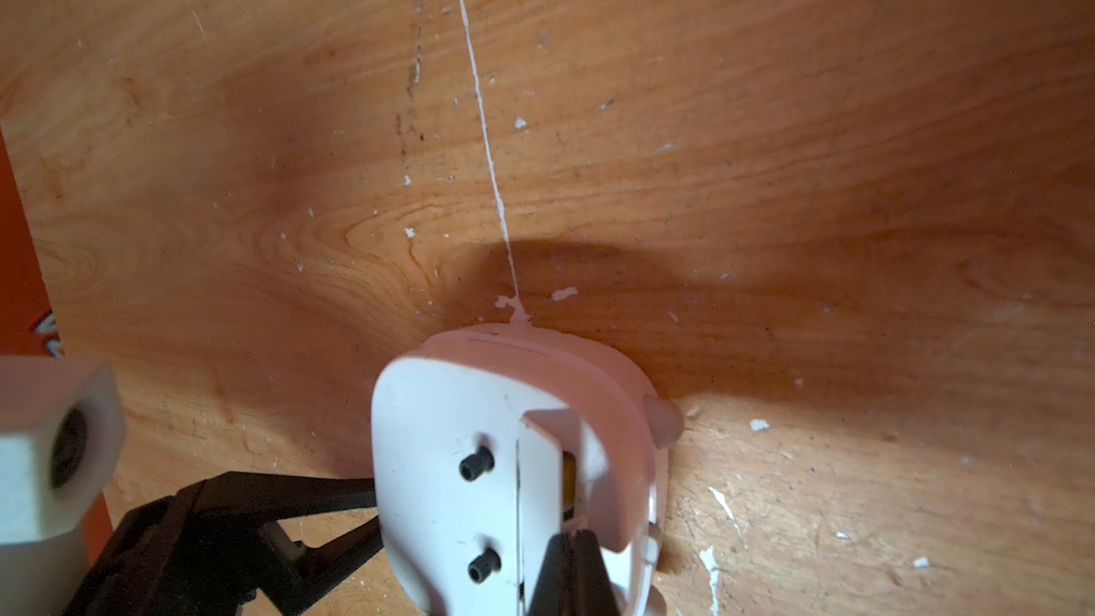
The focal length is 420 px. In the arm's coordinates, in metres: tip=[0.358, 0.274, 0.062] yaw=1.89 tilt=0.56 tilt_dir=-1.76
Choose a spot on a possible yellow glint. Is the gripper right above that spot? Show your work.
Possible yellow glint: at (570, 472)
Spot straight below the gripper: (647, 458)
Offset right in the image ≈ -0.004 m
Offset up in the image ≈ 0.018 m (as if seen from straight overhead; perspective puts the point's pixel below the landing spot)
Image right, in the arm's axes = (cos(yaw), sin(yaw)) = (cos(1.89), sin(1.89)) = (-0.314, 0.949)
Image up, in the arm's axes = (-sin(yaw), cos(yaw)) = (-0.949, -0.314)
Move = offset right × image right + offset up × image up = -0.004 × (-0.314, 0.949) + 0.018 × (-0.949, -0.314) = (-0.016, -0.009) m
Goal = tip + move = (0.358, 0.274) + (-0.016, -0.009) = (0.342, 0.265) m
Distance to move = √((-0.016)² + (-0.009)²) = 0.018 m
Lined up (within 0.02 m)? 0.018 < 0.02, so yes
